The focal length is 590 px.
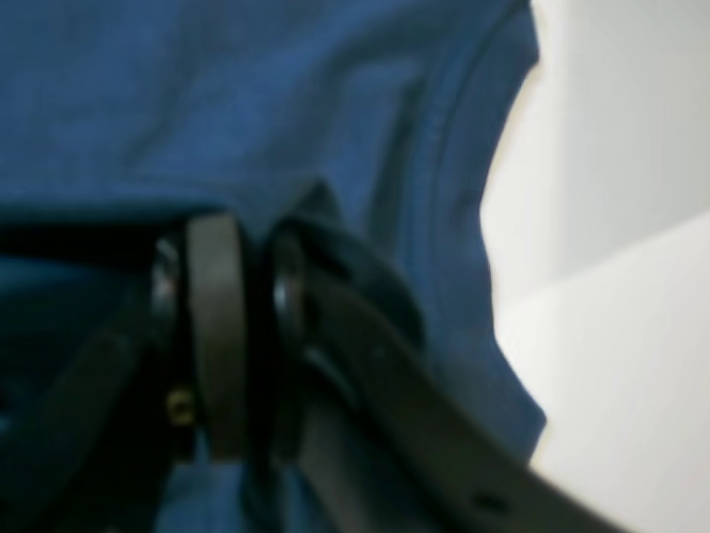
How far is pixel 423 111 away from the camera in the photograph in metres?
0.209

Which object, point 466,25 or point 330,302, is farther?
point 466,25

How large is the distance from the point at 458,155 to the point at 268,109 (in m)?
0.068

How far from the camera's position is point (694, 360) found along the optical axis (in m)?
0.230

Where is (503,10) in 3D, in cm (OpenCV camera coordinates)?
(5.0, -8.9, 22.2)

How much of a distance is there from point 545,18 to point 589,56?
2.1 cm

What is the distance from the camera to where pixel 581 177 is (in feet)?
0.744

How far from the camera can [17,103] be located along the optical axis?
16.4 centimetres

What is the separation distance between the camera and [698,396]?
0.228 meters

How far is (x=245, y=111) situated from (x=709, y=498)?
8.12 inches

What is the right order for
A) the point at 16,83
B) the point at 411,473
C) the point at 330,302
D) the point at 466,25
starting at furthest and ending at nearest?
the point at 466,25, the point at 16,83, the point at 330,302, the point at 411,473

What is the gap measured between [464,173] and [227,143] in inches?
3.25

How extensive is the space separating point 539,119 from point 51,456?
206mm

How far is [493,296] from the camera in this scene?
0.685 feet

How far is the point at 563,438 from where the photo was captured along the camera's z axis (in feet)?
0.685

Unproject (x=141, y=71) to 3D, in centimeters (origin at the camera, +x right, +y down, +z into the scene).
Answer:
(-6.6, -6.1, 17.6)

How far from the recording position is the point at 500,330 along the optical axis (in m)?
0.207

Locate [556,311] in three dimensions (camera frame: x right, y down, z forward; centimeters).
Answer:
(6.7, 1.6, 21.5)

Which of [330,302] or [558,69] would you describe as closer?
[330,302]

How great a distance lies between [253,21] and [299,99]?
0.031 meters

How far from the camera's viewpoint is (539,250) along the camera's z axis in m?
0.217

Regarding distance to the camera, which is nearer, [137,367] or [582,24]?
[137,367]

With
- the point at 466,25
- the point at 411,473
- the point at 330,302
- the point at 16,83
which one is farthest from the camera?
the point at 466,25
